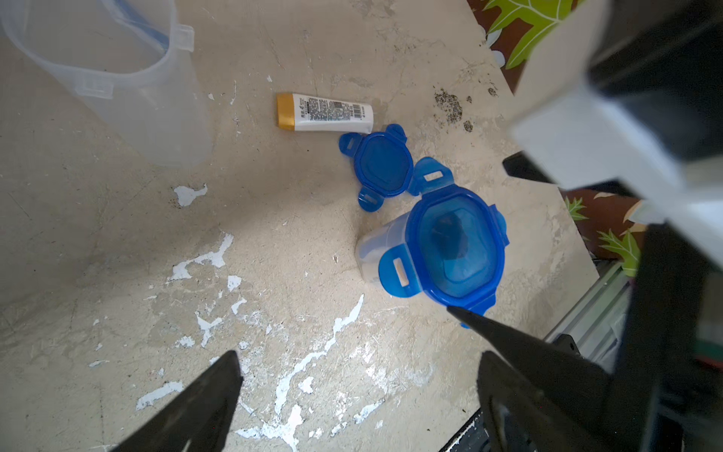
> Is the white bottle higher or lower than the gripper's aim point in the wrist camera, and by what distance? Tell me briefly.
The white bottle is 63 mm up.
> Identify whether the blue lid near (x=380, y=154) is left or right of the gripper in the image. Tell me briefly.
From what I can see, right.
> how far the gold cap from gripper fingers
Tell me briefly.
Close to 287 mm.
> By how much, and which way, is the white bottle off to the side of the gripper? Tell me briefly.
My estimate is 64 mm to the left.
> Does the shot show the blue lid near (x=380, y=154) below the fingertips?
No.
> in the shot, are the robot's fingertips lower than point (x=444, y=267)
Yes.
